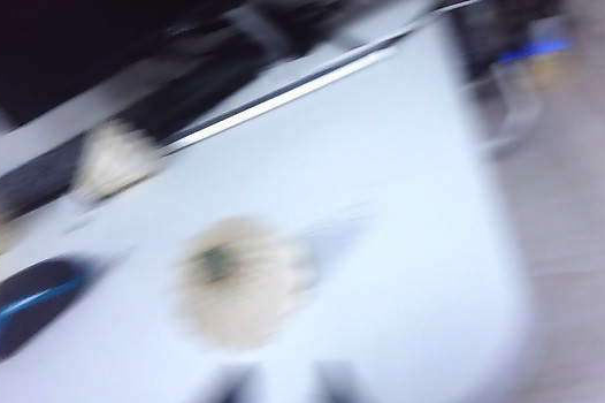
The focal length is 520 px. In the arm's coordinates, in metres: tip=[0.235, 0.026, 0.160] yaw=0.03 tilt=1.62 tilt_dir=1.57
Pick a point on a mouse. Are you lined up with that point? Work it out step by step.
Mouse: pixel (27, 301)
Going straight down, the gripper lands: below the image
Error right in the image ~ -0.268 m
Error up in the image ~ 0.203 m
Image right, in the arm's axes = (cos(yaw), sin(yaw)) = (cos(0.03), sin(0.03)) = (1.000, 0.030)
Image up, in the arm's axes = (-sin(yaw), cos(yaw)) = (-0.030, 1.000)
Move = error right * image right + error up * image up = -0.268 * (1.000, 0.030) + 0.203 * (-0.030, 1.000) = (-0.274, 0.195) m
Target = tip + move = (0.235, 0.026) + (-0.274, 0.195) = (-0.039, 0.221) m
Distance to move = sqrt((-0.274)**2 + 0.195**2) = 0.336 m
Lined up (within 0.02 m)? 0.336 >= 0.02, so no
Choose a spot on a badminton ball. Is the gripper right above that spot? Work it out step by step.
Badminton ball: pixel (231, 304)
Going straight down, the gripper lands: below the image
Error right in the image ~ -0.104 m
Error up in the image ~ 0.146 m
Image right, in the arm's axes = (cos(yaw), sin(yaw)) = (cos(0.03), sin(0.03)) = (1.000, 0.030)
Image up, in the arm's axes = (-sin(yaw), cos(yaw)) = (-0.030, 1.000)
Move = error right * image right + error up * image up = -0.104 * (1.000, 0.030) + 0.146 * (-0.030, 1.000) = (-0.108, 0.143) m
Target = tip + move = (0.235, 0.026) + (-0.108, 0.143) = (0.127, 0.169) m
Distance to move = sqrt((-0.108)**2 + 0.143**2) = 0.179 m
Lined up (within 0.02 m)? 0.179 >= 0.02, so no
